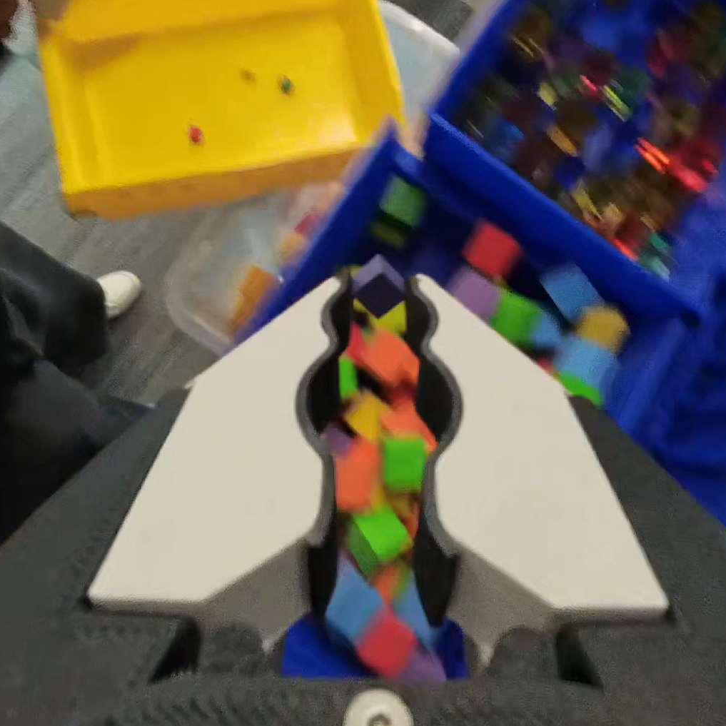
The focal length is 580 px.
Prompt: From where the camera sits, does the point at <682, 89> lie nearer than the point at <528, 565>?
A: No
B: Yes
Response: A

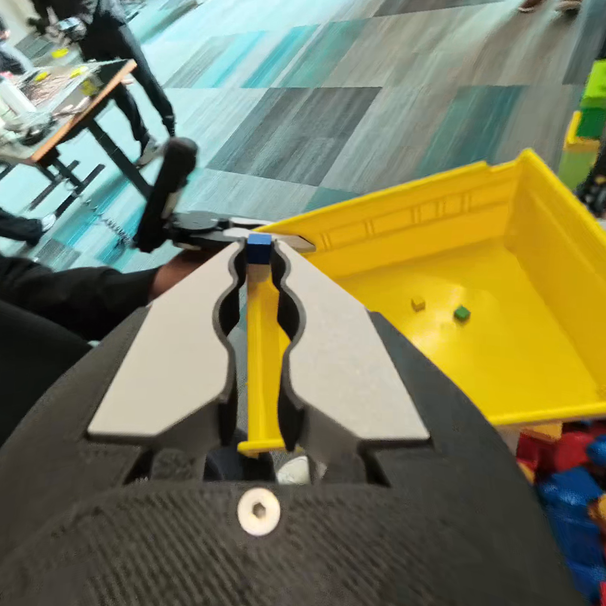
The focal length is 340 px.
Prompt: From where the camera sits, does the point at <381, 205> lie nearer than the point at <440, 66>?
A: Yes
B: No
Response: A

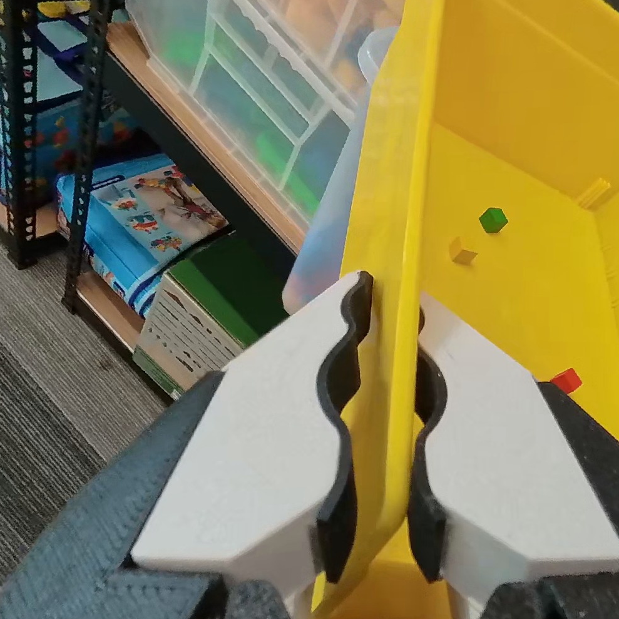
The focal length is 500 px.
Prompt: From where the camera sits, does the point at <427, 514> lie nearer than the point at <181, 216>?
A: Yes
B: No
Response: A

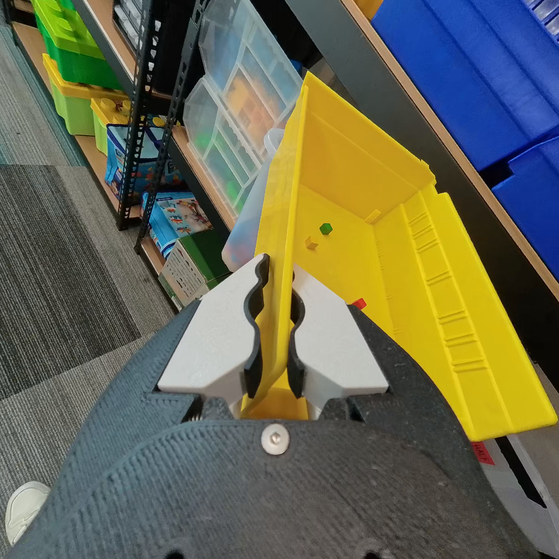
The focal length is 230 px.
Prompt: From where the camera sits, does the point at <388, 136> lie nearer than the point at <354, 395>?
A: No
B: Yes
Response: A

